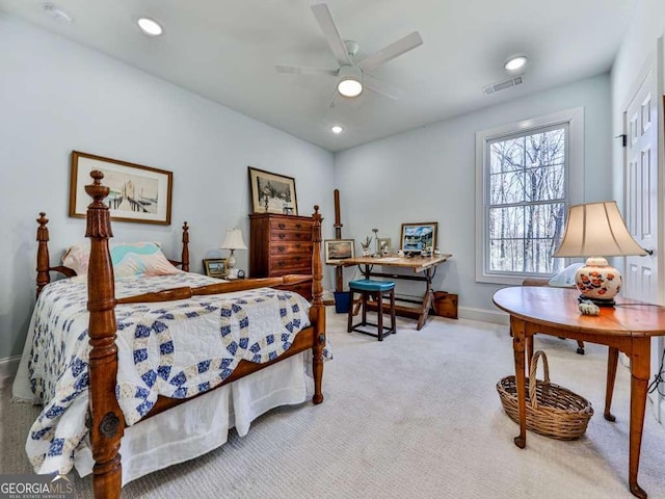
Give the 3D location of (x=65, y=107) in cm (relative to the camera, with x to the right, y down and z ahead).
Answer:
(-235, -125, 250)

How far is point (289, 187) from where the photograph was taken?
4.48 metres

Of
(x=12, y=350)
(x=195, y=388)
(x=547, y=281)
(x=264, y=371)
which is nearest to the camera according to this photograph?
(x=195, y=388)

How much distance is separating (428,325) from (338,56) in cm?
307

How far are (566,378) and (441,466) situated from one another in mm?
1537

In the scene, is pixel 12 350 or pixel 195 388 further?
pixel 12 350

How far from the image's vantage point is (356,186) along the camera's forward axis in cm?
511

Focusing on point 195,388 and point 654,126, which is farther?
point 654,126

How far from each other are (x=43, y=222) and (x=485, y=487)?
11.2 ft

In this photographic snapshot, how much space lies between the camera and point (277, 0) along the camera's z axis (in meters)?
2.06

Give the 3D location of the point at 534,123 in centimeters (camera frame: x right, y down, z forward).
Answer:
(243, -152, 340)

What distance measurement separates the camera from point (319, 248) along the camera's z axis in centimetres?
195

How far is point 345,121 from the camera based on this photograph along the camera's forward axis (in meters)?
4.09

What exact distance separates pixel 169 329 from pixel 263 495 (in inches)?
31.9

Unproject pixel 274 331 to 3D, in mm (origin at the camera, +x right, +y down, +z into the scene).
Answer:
(-331, 468, 1622)

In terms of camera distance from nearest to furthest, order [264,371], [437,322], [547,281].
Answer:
[264,371] < [547,281] < [437,322]

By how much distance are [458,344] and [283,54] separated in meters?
3.33

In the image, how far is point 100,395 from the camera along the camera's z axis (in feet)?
3.24

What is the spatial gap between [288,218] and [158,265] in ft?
5.72

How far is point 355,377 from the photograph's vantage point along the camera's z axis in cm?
224

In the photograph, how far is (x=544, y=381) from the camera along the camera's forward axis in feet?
5.92

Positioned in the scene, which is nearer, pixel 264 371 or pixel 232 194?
pixel 264 371

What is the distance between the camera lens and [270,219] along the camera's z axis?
371 cm
